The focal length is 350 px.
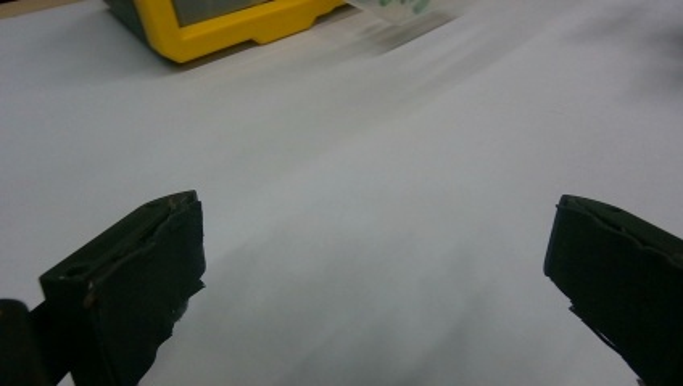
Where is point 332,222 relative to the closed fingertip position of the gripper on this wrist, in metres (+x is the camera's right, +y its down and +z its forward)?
(-0.014, 0.007, 0.059)

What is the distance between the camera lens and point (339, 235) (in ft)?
0.551

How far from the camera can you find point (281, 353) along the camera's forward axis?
13.3 centimetres

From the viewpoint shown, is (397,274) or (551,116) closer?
(397,274)

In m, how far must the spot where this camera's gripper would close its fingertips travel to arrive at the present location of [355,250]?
0.053

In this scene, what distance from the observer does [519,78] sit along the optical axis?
0.267 metres

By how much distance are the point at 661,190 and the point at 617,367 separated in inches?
4.68

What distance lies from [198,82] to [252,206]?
0.121m

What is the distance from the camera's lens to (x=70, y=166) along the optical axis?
18.9 centimetres

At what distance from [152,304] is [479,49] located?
310 millimetres

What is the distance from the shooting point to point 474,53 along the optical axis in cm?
28.9

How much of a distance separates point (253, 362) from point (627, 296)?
116 millimetres

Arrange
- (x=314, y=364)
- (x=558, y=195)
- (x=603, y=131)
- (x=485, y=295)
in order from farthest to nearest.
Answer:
(x=603, y=131), (x=558, y=195), (x=485, y=295), (x=314, y=364)

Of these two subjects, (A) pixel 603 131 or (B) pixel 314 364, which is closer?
(B) pixel 314 364

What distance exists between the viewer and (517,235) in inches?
6.80

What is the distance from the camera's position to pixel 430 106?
238 mm

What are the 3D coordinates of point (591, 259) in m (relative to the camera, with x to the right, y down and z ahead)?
(0.053, 0.014, 0.073)

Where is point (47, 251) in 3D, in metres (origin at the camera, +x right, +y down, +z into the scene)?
(-0.131, 0.026, 0.155)

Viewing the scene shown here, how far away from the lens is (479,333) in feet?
0.462

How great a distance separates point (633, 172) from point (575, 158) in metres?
0.032

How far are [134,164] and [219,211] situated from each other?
6.1 cm

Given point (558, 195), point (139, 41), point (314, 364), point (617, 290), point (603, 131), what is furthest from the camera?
point (139, 41)

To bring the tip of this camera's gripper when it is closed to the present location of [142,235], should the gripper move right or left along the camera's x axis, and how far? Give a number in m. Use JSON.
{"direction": "left", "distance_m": 0.048}

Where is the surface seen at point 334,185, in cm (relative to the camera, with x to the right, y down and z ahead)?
(-0.4, -0.4, 18.8)

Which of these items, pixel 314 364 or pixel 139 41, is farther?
pixel 139 41

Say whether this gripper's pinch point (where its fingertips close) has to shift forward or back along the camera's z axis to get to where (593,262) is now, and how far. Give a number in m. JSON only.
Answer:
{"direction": "back", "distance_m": 0.041}

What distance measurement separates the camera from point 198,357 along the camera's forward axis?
0.426 ft
